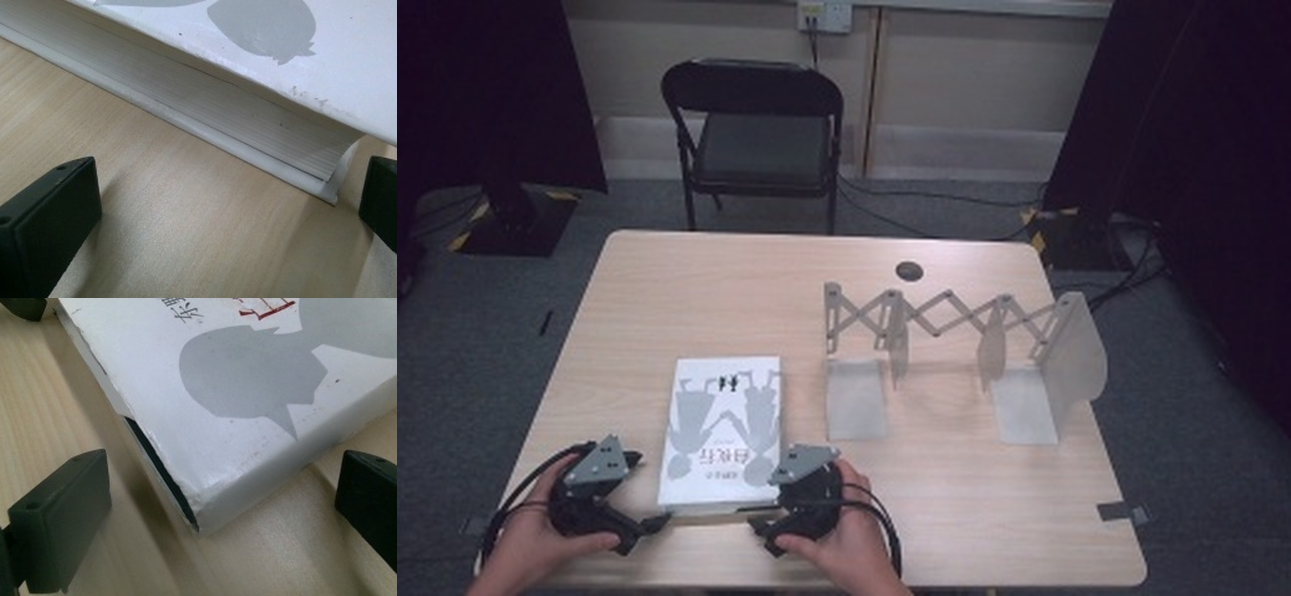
### Work out how far the book near <288, 80> is from the point at <191, 228>.
The 3D distance between the book near <288, 80> and the point at <191, 228> comes to 6 cm.

### Would the point at <235, 120> be farther from the viewpoint than the book near <288, 80>?
Yes

### what is distance of the point at <304, 236> to the camera
Along the camera's viewing axis, the point at <304, 236> is 9 cm out.

### Along the viewing direction, how far away is the point at <293, 190>?
Along the camera's viewing axis, the point at <293, 190> is 10 cm out.

### Work out how far the point at <235, 120> is from the point at <166, 85>.
Taking depth into account, the point at <235, 120> and the point at <166, 85> are 3 cm apart.

